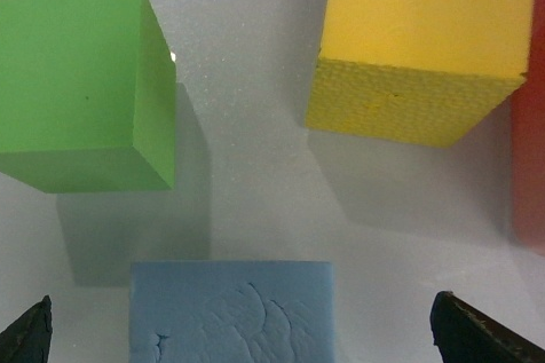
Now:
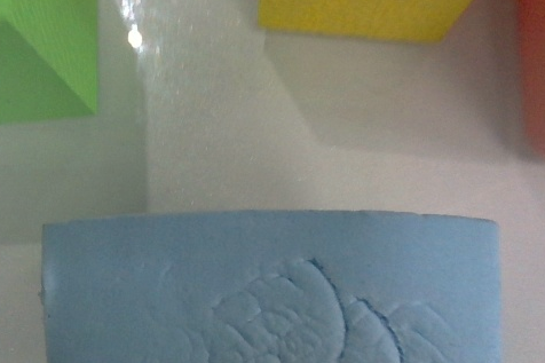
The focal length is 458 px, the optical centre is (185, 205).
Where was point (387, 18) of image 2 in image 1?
[406, 131]
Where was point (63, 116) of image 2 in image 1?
[146, 189]
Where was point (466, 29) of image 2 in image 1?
[471, 136]
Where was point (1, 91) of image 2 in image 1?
[108, 176]
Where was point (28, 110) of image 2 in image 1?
[121, 186]
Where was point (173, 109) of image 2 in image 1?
[233, 187]
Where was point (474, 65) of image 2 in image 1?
[477, 166]
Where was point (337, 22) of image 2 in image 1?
[367, 129]
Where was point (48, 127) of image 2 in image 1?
[133, 195]
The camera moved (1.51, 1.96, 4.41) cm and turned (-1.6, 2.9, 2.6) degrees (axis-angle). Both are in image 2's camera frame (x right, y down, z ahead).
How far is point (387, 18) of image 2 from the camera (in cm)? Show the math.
In image 1: (406, 131)
Lens distortion: small
With the camera's turn undone = (406, 131) rotated by (1.6, -2.9, -2.6) degrees = (375, 110)
Shift in y = 110 - 18 = 92 px
Pixels from centre = 110 - 205 = -95 px
Depth = (focal length * move down - pixels from centre * move ahead) / shift = (458 * 1.96 - (-95) * 4.41) / 92 = (897.68 - (-418.95)) / 92 = 1316.63 / 92 = 14.3 cm
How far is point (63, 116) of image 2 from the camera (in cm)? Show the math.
In image 1: (146, 189)
Lens distortion: small
With the camera's turn undone = (146, 189) rotated by (1.6, -2.9, -2.6) degrees = (121, 178)
Shift in y = 178 - 116 = 62 px
Pixels from centre = 178 - 205 = -27 px
Depth = (focal length * move down - pixels from centre * move ahead) / shift = (458 * 1.96 - (-27) * 4.41) / 62 = (897.68 - (-119.07)) / 62 = 1016.75 / 62 = 16.4 cm
